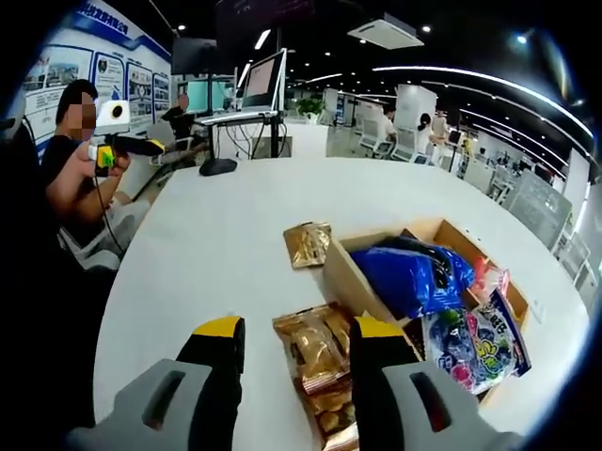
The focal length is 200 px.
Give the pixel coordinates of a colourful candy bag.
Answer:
(475, 343)

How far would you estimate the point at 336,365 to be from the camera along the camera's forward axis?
4.43 inches

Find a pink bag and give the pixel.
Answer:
(489, 278)

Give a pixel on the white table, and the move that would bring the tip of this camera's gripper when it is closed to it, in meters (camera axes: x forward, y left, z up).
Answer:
[216,244], offset (0.108, 0.114, 0.035)

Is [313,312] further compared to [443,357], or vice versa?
[313,312]

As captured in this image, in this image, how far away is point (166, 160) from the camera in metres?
2.02

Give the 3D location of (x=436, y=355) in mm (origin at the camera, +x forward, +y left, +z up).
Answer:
(81, -86, -79)

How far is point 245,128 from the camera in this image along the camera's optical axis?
1455 millimetres

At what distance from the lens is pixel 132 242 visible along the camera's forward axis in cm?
22.0

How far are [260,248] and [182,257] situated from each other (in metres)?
0.10

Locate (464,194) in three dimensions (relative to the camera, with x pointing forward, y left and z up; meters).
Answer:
(0.511, -0.592, 0.121)

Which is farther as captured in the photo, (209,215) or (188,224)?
(209,215)

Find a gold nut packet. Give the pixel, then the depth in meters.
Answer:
(315, 355), 0.119 meters

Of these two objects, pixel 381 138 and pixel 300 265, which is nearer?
pixel 300 265

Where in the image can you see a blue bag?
[410,272]

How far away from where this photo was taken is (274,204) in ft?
1.09

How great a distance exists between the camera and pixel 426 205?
0.38 metres

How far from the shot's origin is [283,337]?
143 mm

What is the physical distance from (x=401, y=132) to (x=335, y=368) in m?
3.19

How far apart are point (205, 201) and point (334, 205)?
23.3cm

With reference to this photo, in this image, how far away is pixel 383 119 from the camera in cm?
267.5

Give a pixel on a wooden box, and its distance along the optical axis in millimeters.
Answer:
(340, 274), 171 millimeters

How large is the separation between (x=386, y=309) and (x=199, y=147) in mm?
3061
